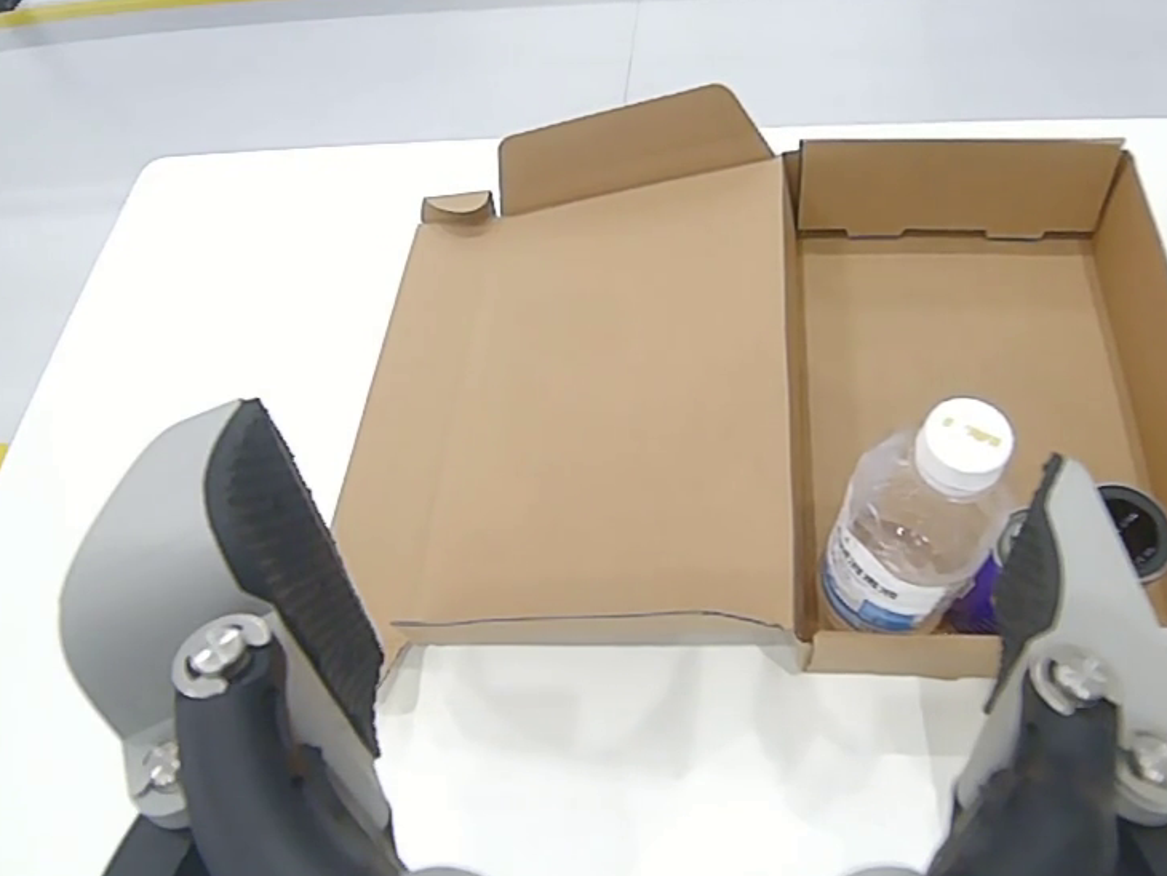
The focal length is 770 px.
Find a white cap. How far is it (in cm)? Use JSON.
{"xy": [967, 441], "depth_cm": 26.1}
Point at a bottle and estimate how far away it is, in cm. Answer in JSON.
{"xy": [924, 505], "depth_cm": 28.5}
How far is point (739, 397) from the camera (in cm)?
41.5
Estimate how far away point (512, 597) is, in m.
0.398
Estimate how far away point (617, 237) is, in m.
0.502
